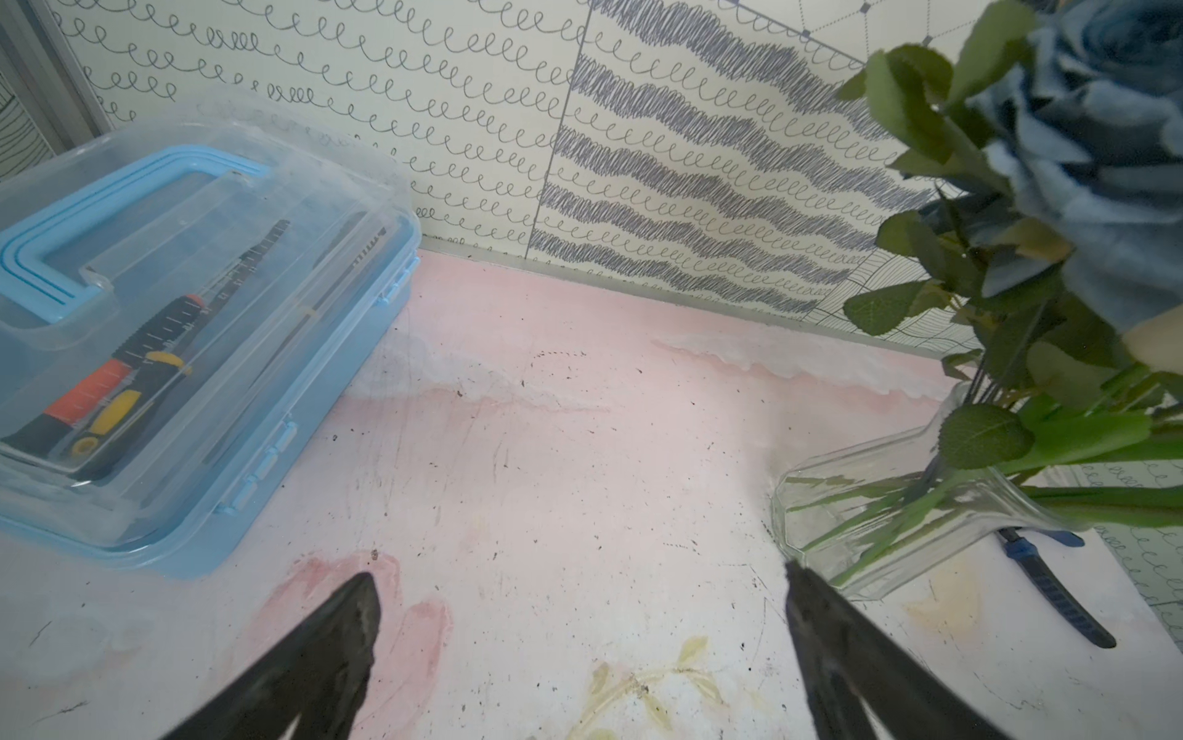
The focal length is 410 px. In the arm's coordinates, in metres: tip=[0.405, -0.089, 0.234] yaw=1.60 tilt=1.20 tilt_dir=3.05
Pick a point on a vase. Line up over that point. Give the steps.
Vase: at (896, 512)
Where the gripper would land: (476, 685)
Gap right in the image ≈ 0.273 m
Gap up in the image ≈ 0.092 m
Image right, in the arm's axes = (cos(yaw), sin(yaw)) = (cos(1.60), sin(1.60)) = (-0.029, 1.000)
Image up, in the arm's axes = (-sin(yaw), cos(yaw)) = (-1.000, -0.029)
Move = gap right × image right + gap up × image up = 0.273 × (-0.029, 1.000) + 0.092 × (-1.000, -0.029) = (-0.100, 0.270) m
Target = tip + move = (0.405, -0.089) + (-0.100, 0.270) = (0.305, 0.181) m
Distance to move = √((-0.100)² + 0.270²) = 0.288 m
Lined up before the move (within 0.02 m)? 0.288 ≥ 0.02, so no
